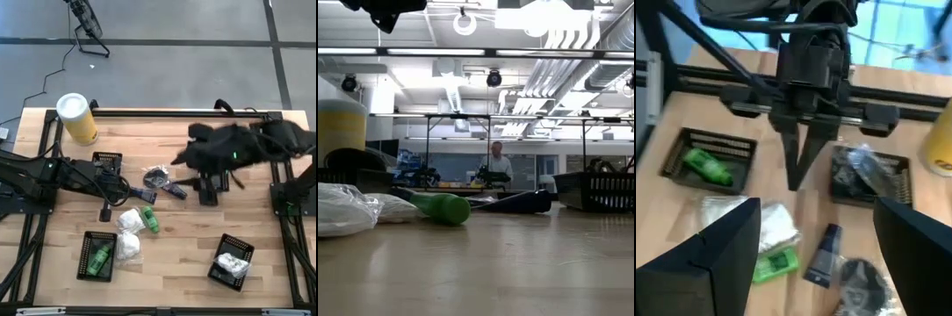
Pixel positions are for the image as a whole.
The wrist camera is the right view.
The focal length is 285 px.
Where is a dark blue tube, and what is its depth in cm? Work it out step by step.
Pixel: (822, 256)
Endpoints: (815, 284), (838, 226)
Apparent size = sqrt((838 - 815)^2 + (284 - 226)^2) = 62 px
Physical size ≈ 10.2 cm
Depth = focal length * physical size / apparent size = 285 * 10.2 / 62 = 46.9 cm
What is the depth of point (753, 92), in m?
0.30
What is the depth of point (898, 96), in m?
0.71
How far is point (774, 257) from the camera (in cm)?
46.4
